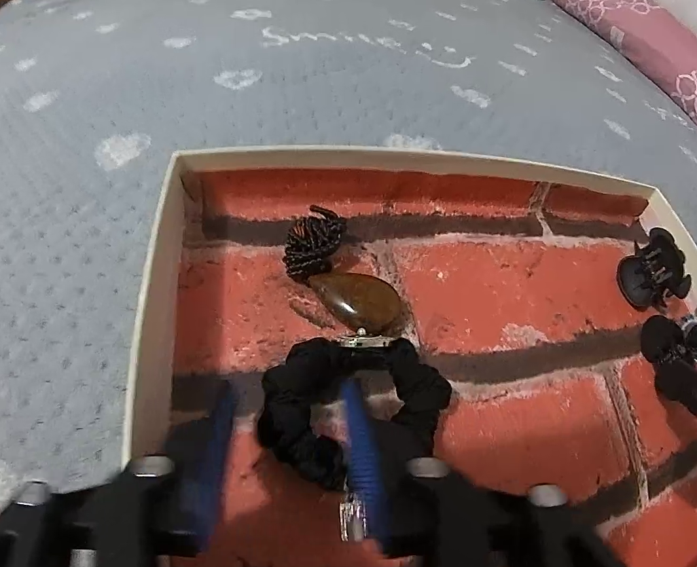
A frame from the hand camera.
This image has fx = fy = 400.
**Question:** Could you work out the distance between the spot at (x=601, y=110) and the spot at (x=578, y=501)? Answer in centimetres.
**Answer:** 45.8

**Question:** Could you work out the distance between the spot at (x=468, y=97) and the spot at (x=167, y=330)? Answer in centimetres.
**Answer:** 31.6

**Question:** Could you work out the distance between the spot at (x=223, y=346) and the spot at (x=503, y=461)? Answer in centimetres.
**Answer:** 12.0

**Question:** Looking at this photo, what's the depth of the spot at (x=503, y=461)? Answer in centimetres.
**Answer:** 14.0

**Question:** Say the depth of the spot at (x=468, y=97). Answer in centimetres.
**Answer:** 32.6

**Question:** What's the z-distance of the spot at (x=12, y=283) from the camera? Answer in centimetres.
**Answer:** 15.1

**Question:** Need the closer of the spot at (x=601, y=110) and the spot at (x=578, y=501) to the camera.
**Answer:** spot at (x=578, y=501)

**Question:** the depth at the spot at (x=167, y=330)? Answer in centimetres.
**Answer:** 14.1

